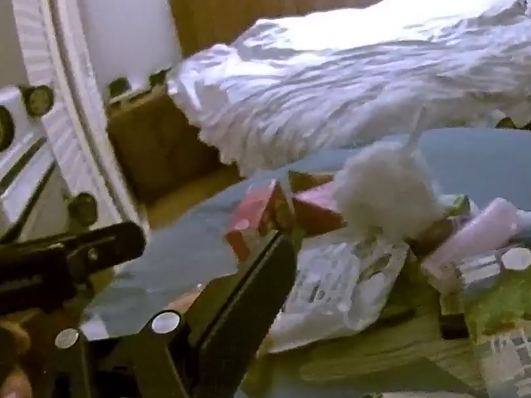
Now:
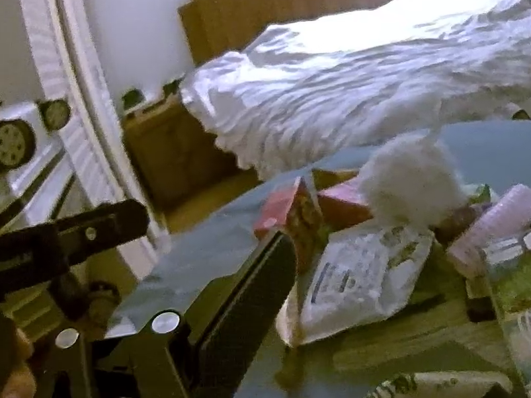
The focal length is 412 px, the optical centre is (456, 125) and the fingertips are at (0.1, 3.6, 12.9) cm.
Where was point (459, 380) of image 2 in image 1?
out of view
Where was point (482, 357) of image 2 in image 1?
[454, 376]
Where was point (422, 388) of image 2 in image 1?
out of view
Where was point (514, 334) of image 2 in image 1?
[487, 358]
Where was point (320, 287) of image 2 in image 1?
[290, 295]
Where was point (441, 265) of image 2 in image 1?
[415, 279]
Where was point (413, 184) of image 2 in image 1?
[389, 194]
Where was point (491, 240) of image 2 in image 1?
[467, 257]
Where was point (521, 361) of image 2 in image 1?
[493, 388]
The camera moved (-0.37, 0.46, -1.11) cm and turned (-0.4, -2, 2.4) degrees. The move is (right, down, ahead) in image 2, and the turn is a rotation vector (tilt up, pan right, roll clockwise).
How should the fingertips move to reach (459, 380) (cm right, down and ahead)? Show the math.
In image 1: out of view, so can't triangulate
Estimated depth ~ 15.9 cm
Right of the camera ~ 0.1 cm
Down from the camera ~ 11.5 cm
Offset = (right, down, depth) - fingertips = (0.1, 11.5, 15.9) - (0.1, 3.6, 12.9) = (0.0, 7.9, 3.0) cm
Is that point where the fingertips would close? no
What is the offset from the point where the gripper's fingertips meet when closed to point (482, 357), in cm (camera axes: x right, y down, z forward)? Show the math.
In image 1: (454, 376)
Lens distortion: too large to triangulate
Estimated depth ~ 21.3 cm
Right of the camera ~ 1.5 cm
Down from the camera ~ 13.6 cm
Offset = (right, down, depth) - fingertips = (1.5, 13.6, 21.3) - (0.1, 3.6, 12.9) = (1.4, 10.0, 8.4) cm
Is that point where the fingertips would close? no
